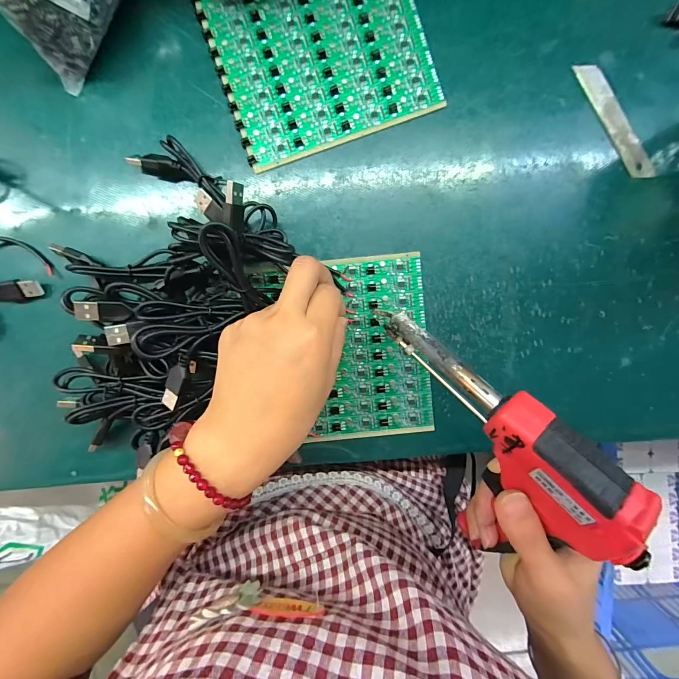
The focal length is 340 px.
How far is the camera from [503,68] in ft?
0.834

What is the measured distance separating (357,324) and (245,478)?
13.6 centimetres

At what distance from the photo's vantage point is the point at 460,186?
0.261 meters

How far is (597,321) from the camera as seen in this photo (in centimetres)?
26.8

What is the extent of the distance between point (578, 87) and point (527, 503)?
0.301m

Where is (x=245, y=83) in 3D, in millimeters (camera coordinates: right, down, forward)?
(-71, -193, 254)

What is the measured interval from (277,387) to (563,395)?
9.29 inches

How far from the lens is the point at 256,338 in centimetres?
18.8

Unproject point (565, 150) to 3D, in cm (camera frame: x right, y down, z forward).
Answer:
(17.4, -14.5, 25.9)

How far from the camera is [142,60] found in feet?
0.839

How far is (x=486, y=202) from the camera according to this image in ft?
0.866

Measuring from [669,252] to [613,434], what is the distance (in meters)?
0.152

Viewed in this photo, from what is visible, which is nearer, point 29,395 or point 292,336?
point 292,336

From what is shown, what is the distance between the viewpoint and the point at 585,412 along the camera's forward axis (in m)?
0.275

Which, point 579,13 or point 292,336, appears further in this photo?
point 579,13

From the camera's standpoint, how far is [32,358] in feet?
0.885

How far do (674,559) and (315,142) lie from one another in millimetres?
1354

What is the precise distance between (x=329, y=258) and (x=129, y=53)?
0.708ft

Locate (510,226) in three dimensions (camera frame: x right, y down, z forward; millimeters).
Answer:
(136, -89, 268)

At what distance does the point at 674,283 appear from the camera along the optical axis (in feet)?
0.883
